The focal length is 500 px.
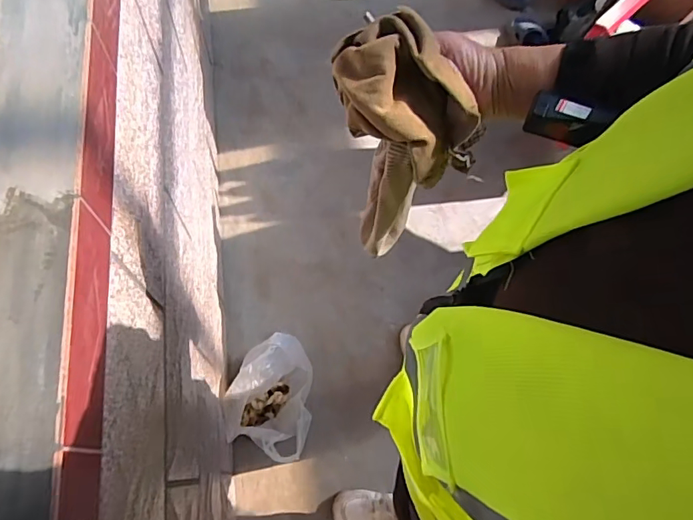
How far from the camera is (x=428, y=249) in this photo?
1477mm

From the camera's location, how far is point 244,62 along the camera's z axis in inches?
68.52

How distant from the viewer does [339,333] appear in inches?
53.55

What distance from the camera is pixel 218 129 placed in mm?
1576

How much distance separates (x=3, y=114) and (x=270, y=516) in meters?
1.028

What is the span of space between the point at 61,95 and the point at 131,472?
1.176 ft

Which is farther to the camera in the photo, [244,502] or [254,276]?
[254,276]

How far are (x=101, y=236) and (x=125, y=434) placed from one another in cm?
18.5

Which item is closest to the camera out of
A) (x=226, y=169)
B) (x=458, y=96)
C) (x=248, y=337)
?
(x=458, y=96)

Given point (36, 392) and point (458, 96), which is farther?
point (458, 96)

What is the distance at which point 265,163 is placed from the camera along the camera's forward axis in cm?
157.2

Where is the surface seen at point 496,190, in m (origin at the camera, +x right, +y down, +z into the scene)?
(0.461, -0.213, 1.561)

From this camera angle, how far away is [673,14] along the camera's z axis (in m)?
1.434

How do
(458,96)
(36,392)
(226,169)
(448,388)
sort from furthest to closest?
1. (226,169)
2. (458,96)
3. (36,392)
4. (448,388)

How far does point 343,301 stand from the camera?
4.537 ft

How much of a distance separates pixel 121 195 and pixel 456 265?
110.5cm

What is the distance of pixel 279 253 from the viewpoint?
1.442m

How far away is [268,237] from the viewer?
146.3 centimetres

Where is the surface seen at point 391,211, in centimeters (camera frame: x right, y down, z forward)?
(4.8, -5.2, 54.1)

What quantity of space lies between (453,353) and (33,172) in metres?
0.375

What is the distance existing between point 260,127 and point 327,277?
0.577 meters

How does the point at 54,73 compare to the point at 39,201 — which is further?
the point at 54,73

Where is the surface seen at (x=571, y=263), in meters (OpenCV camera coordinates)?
(0.110, 0.002, 0.250)
